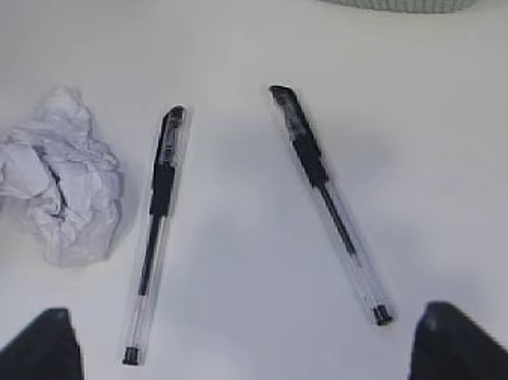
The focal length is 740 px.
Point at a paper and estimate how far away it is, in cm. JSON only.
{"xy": [52, 177], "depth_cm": 40.4}
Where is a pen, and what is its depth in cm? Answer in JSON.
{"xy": [367, 284], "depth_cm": 38.5}
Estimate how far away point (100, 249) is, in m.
0.415
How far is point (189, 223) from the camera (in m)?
0.420
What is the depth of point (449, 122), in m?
0.411
